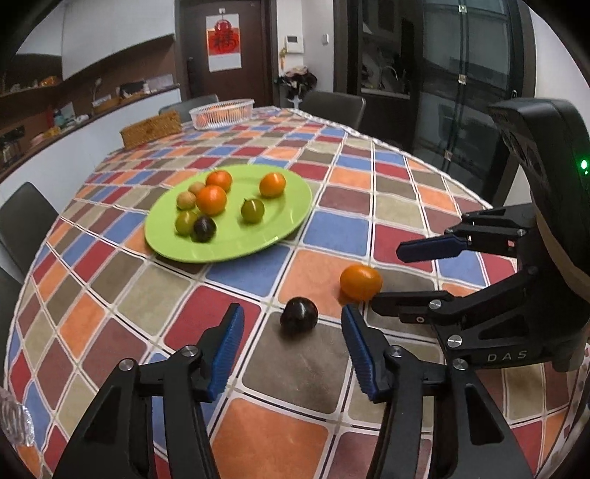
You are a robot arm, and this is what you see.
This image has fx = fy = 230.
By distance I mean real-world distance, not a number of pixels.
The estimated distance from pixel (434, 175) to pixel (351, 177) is 0.201 metres.
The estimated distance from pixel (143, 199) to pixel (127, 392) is 0.391 metres.
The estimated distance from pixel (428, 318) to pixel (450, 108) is 1.451 metres.
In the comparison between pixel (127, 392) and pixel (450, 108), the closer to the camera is pixel (127, 392).
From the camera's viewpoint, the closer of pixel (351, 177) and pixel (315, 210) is pixel (315, 210).
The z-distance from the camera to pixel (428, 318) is 0.105 metres.
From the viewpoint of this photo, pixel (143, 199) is 0.343 metres away.
